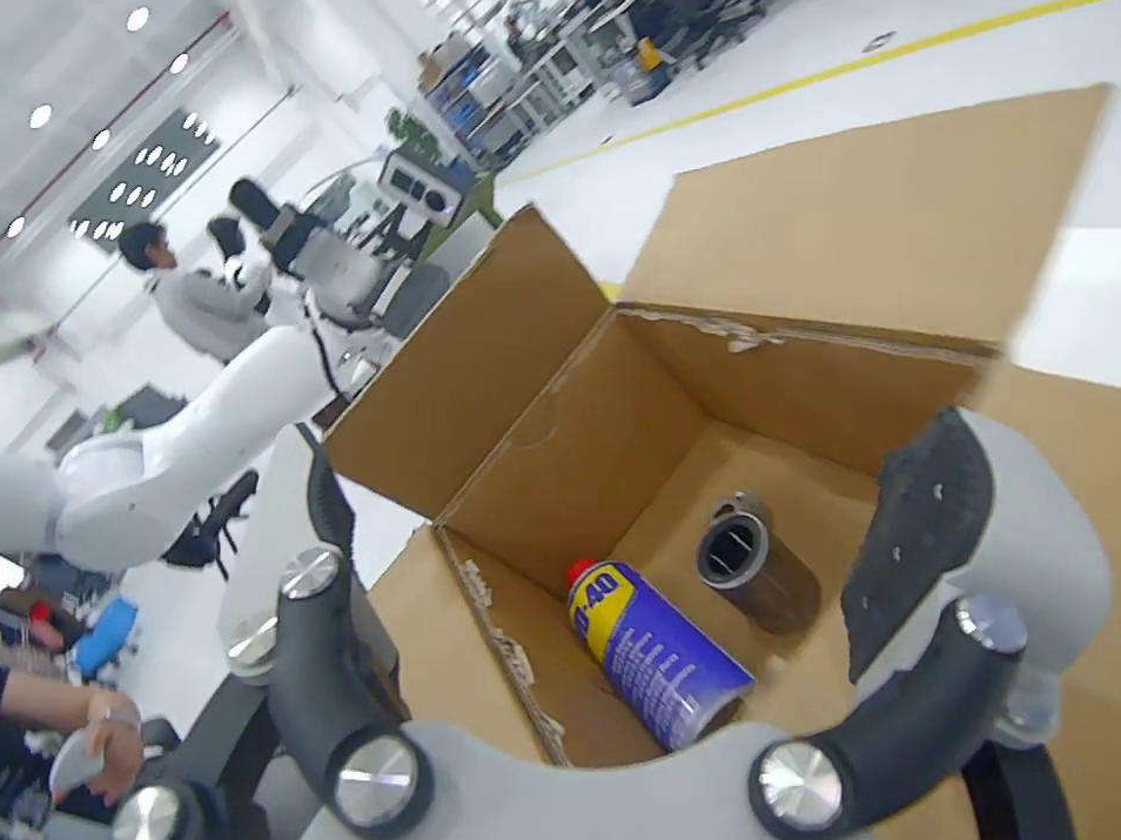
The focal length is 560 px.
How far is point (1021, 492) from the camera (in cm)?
7.3
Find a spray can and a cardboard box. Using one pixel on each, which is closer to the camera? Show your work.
Spray can: pixel (663, 666), depth ~ 32.5 cm
Cardboard box: pixel (825, 291), depth ~ 27.7 cm
Compare the depths: 27.7 < 32.5
Closer to the camera: cardboard box
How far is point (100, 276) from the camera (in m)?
5.07
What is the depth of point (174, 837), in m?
0.06
